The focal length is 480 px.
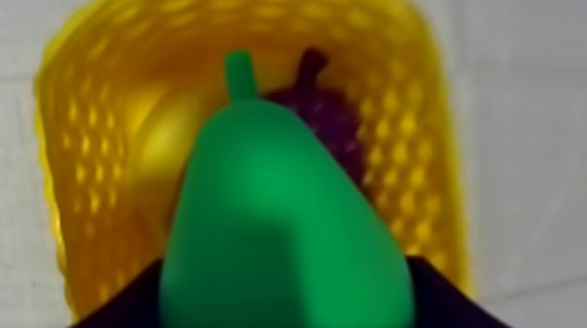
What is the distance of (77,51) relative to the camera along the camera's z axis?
18.2cm

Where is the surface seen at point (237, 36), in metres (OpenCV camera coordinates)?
(-0.030, -0.067, 0.246)

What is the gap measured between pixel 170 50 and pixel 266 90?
59 millimetres

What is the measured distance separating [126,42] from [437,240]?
0.178 m

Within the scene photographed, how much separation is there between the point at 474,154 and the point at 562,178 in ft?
0.284

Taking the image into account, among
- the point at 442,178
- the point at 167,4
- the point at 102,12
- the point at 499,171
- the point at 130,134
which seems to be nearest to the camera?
the point at 102,12

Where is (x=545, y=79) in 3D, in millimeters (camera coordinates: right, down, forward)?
(193, -65, 330)

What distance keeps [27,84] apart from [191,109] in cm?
11.5

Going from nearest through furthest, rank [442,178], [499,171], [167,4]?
[167,4] → [442,178] → [499,171]

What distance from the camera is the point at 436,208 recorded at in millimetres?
231

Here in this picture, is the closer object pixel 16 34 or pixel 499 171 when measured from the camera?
pixel 16 34

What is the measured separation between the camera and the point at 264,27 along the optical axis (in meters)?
0.246

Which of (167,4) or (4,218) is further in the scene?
(4,218)

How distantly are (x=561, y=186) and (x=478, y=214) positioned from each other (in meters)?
0.082

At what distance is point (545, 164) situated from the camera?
32.9 centimetres

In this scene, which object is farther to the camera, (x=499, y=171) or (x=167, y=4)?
(x=499, y=171)

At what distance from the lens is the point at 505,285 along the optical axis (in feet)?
1.056

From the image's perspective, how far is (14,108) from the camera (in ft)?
0.865

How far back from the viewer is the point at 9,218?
0.860 feet

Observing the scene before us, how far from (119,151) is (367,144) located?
13.3cm

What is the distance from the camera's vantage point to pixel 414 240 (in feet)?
0.803

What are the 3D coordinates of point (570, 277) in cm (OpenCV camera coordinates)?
(22.2, 9.2, 33.4)

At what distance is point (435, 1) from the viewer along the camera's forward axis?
314mm
